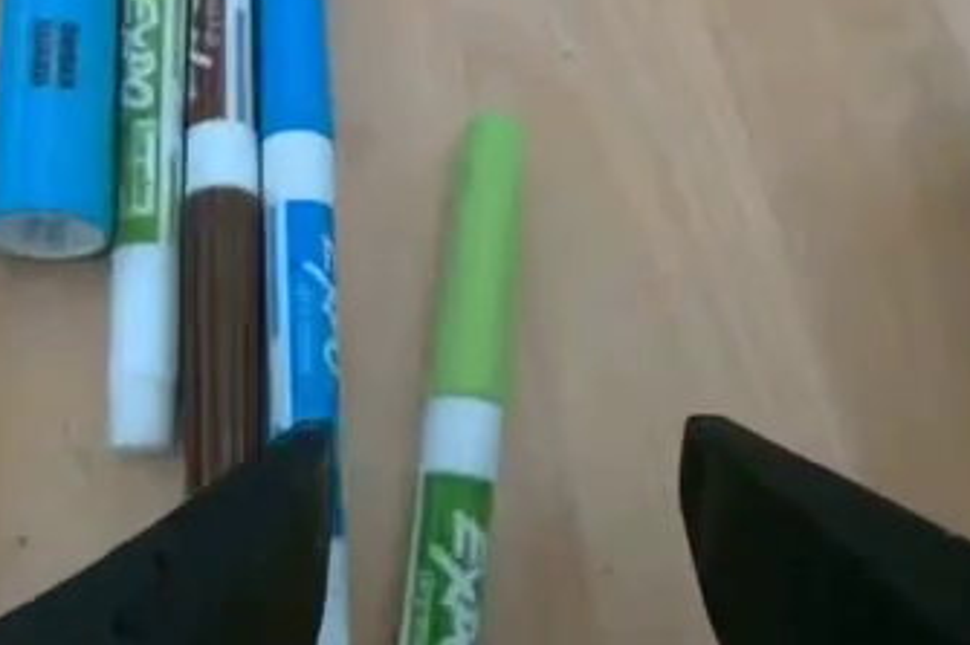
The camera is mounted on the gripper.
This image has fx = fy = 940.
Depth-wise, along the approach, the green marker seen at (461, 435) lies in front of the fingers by 0.8 in.
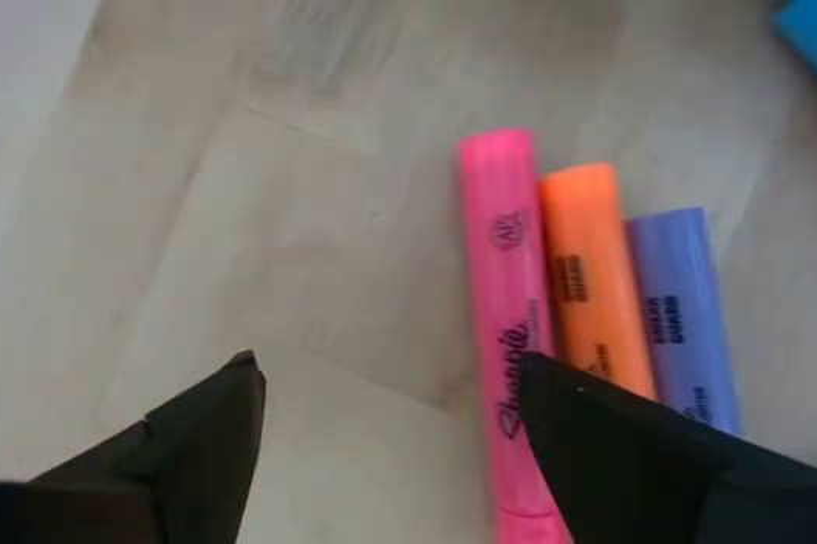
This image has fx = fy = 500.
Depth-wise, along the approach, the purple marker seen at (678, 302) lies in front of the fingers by 0.4 in.
